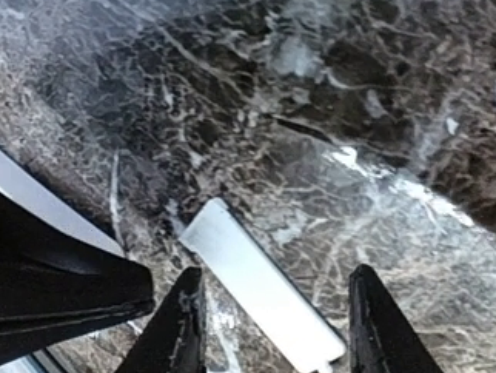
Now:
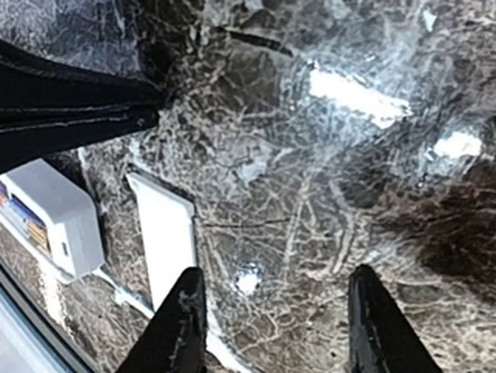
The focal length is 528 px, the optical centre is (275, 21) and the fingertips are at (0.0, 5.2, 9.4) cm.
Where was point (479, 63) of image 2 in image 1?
[489, 161]
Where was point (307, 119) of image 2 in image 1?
[341, 196]
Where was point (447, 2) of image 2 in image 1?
[468, 113]
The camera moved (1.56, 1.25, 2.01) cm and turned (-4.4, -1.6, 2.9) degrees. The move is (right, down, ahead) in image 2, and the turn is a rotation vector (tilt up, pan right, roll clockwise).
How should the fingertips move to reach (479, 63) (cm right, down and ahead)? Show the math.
Same point in image 1: (489, 161)
Lens distortion: too large to triangulate
Depth by eye: about 8.6 cm
Right of the camera: about 3.5 cm
Down from the camera: about 0.7 cm
Offset = (right, down, depth) - fingertips = (3.5, 0.7, 8.6) - (0.0, 5.2, 9.4) = (3.5, -4.5, -0.8) cm
Between the fingers? no
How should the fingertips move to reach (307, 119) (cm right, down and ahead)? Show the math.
Same point in image 1: (341, 196)
Lens distortion: small
Without the rotation = (341, 196) rotated by (4.4, 1.6, -2.9) degrees = (362, 149)
Disparity in x = 362 - 307 = 55 px
Pixels from centre = 362 - 275 = 87 px
Depth = (focal length * move right - pixels from centre * move ahead) / disparity = (528 * 1.56 - 87 * 2.01) / 55 = (823.68 - 174.87) / 55 = 648.81 / 55 = 11.8 cm
Right of the camera = (x - centre x) * depth / focal length = (307 - 275) * 11.8 / 528 = 0.7 cm
Down from the camera = (y - centre y) * depth / focal length = (119 - 21) * 11.8 / 528 = 2.2 cm
Offset = (right, down, depth) - fingertips = (0.7, 2.2, 11.8) - (0.0, 5.2, 9.4) = (0.7, -3.0, 2.4) cm
Between the fingers? no
